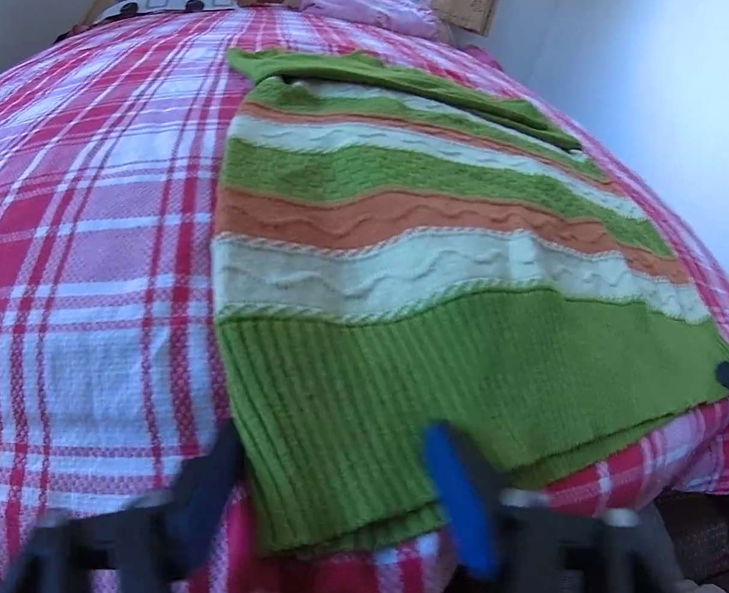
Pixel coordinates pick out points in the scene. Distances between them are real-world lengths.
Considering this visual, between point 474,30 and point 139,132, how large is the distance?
1899 millimetres

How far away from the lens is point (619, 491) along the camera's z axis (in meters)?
0.108

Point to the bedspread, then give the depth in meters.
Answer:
(44,281), 0.102 meters

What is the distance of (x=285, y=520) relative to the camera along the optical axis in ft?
0.259

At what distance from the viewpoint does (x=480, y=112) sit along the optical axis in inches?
13.50

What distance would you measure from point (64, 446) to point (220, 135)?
0.185 meters

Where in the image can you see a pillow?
(377,4)

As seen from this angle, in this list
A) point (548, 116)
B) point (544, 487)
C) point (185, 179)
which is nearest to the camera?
point (544, 487)

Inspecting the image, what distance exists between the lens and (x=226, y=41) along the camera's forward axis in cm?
42.2

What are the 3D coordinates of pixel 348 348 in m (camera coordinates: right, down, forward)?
(-0.005, 0.016, 0.115)

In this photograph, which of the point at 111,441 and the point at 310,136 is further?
the point at 310,136

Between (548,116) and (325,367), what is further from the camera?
(548,116)

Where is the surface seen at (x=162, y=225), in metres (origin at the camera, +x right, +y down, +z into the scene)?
(-0.082, -0.031, 0.135)

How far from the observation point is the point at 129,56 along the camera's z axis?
1.132ft

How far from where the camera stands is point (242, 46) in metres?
0.402

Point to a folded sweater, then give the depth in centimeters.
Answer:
(406, 294), 13.3 centimeters

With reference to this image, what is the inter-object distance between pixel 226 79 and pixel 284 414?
33.3 centimetres

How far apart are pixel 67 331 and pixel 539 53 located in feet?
7.883

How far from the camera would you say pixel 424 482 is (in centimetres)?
9.4

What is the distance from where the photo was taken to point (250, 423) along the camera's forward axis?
0.299 ft

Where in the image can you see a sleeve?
(395, 81)
